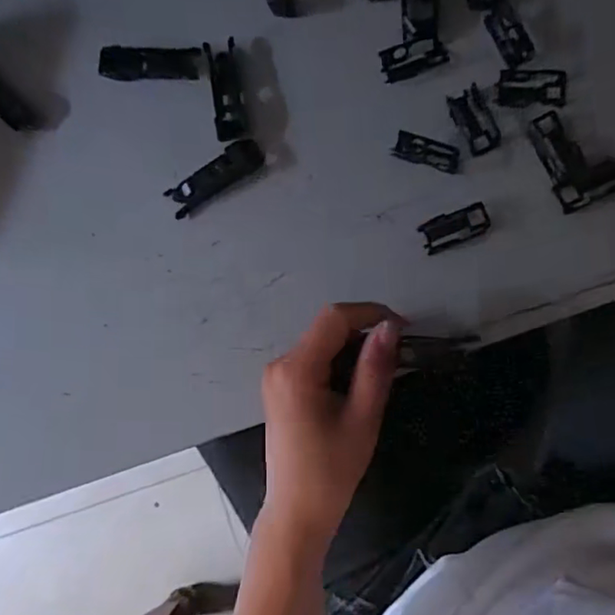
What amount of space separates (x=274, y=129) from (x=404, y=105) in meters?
0.082

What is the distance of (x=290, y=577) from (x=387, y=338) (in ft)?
0.415

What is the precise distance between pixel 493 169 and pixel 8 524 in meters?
1.016

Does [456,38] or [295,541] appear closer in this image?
[295,541]

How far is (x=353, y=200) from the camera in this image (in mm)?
361

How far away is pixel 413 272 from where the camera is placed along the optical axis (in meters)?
0.358

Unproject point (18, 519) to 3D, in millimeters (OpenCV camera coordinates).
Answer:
(-501, 367, 994)

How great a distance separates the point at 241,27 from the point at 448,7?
0.131m

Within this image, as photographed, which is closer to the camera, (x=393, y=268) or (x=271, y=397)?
(x=271, y=397)

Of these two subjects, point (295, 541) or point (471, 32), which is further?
point (471, 32)

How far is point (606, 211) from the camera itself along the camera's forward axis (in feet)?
1.096

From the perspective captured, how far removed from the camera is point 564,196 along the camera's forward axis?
1.086ft

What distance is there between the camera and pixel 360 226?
0.361 m

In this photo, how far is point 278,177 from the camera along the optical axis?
36.4 cm

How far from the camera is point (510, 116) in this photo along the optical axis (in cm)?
34.5

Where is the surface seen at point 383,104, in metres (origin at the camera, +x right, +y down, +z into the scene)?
(0.047, -0.126, 0.356)

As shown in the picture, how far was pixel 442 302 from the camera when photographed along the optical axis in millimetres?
355

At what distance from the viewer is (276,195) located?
36.6 cm

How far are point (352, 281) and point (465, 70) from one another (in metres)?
0.145

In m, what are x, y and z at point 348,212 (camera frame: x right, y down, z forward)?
(0.026, -0.060, 0.361)
